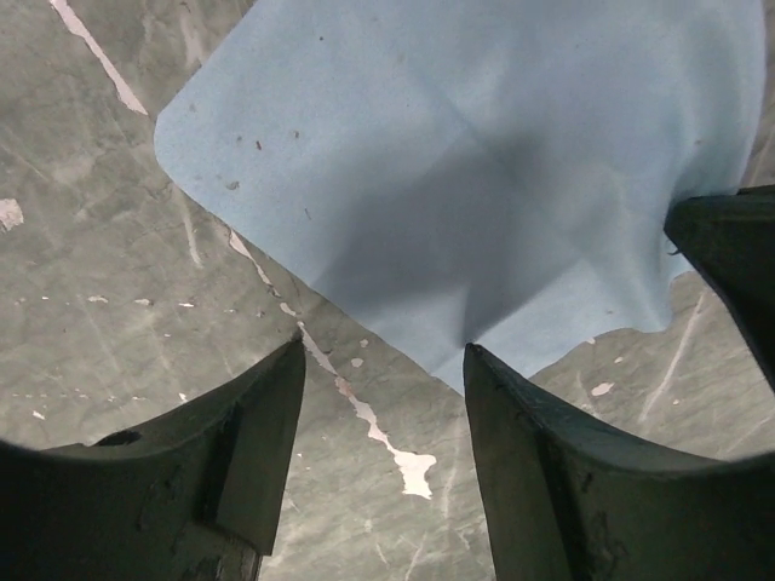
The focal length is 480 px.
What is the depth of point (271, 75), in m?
0.104
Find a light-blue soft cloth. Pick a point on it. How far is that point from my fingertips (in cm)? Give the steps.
Where the fingertips would meet: pixel (390, 353), depth ≈ 14.9 cm
Light-blue soft cloth: pixel (466, 172), depth ≈ 12.3 cm
Ahead = object depth - fingertip depth = 12.3 - 14.9 = -2.6 cm
Right of the fingertips ≈ 2.0 cm
Down from the fingertips ≈ -5.0 cm
Straight-line distance = √(ahead² + right² + down²) = √((-2.6)² + 2.0² + (-5.0)²) = 6.0 cm
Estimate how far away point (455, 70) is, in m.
0.108
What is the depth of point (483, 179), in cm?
12.5
